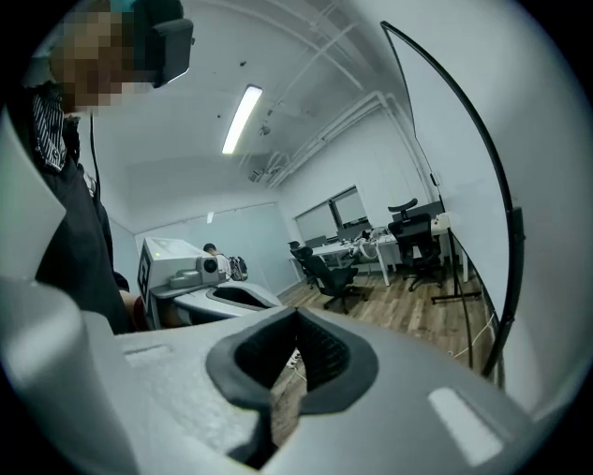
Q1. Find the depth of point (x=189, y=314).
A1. 11.0 centimetres.

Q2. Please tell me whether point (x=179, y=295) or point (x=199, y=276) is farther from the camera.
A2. Point (x=199, y=276).

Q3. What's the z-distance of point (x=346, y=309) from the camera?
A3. 159.5 centimetres.

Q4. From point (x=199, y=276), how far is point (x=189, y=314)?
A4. 5.6 centimetres.

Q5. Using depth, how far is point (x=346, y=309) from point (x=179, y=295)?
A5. 184.6 centimetres.

